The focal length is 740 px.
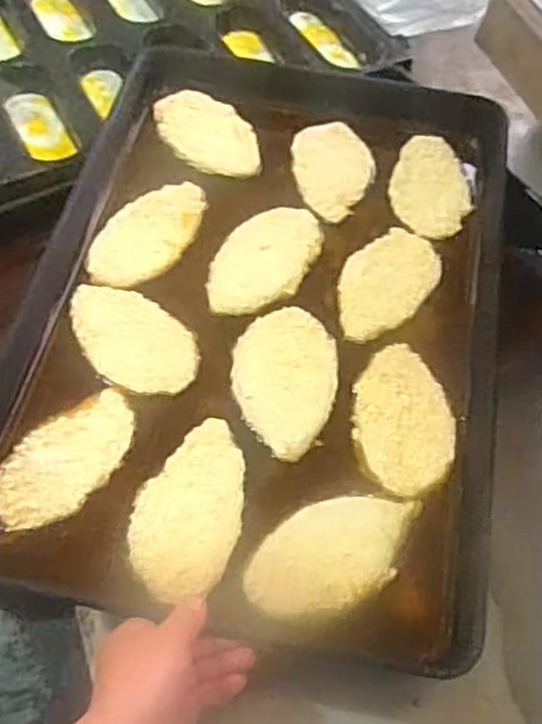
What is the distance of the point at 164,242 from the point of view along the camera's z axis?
721 mm

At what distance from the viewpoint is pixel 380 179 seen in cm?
78.9

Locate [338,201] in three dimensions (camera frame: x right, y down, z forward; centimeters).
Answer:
(6.7, -15.9, 75.5)

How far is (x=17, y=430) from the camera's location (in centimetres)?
60.3

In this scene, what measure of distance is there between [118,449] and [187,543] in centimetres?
10.1

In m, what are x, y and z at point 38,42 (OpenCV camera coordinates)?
(-0.294, -0.400, 0.962)

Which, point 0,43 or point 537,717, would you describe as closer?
point 537,717

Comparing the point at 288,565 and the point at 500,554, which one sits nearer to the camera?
the point at 288,565

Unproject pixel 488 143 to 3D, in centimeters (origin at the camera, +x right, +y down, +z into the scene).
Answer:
(22.5, -22.4, 78.4)

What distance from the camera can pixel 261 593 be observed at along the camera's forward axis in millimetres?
532

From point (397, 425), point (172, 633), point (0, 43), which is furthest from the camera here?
point (0, 43)

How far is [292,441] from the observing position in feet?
1.96

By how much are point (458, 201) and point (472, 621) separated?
433 mm

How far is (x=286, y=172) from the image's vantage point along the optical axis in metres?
0.79

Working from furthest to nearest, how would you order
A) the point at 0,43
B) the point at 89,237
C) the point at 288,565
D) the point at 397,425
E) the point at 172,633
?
the point at 0,43
the point at 89,237
the point at 397,425
the point at 288,565
the point at 172,633

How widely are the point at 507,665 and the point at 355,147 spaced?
52.7 cm

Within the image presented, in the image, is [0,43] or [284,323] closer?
[284,323]

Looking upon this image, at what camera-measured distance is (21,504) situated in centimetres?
56.1

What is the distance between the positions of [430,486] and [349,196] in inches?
12.60

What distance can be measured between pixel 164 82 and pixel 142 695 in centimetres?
66.2

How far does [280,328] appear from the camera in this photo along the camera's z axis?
66.5 cm

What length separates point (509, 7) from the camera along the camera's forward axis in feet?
2.14

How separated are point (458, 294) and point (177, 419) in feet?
0.94
